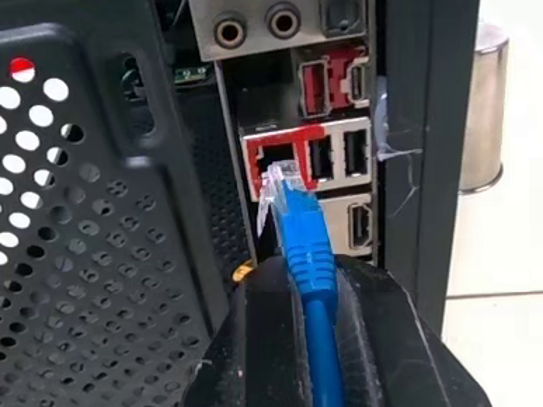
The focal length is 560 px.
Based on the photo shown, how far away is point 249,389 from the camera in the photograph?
6.2 cm

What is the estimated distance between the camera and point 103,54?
11.5cm

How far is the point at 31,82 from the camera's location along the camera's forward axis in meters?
0.115

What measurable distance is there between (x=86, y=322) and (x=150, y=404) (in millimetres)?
50

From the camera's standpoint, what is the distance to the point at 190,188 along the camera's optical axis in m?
0.139

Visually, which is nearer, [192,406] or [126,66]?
[192,406]

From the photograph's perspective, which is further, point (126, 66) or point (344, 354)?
point (126, 66)

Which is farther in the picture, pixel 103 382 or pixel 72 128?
pixel 103 382

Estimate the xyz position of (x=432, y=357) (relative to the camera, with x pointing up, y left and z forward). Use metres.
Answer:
(-0.018, -0.019, 0.066)

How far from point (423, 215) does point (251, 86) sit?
5.9cm

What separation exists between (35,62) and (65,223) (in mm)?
43

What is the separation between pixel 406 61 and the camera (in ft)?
0.422

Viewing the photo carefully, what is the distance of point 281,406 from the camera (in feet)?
0.196

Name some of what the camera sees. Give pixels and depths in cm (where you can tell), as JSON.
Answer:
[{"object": "red-rimmed port", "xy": [268, 150], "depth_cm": 14.0}, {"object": "silver can", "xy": [483, 107]}, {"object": "blue ethernet cable", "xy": [303, 244]}]

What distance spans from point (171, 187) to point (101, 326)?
0.182ft

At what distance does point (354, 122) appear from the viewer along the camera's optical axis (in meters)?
0.138

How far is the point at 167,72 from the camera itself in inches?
4.77

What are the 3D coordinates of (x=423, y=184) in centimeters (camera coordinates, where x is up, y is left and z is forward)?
(0.5, -4.0, 14.8)
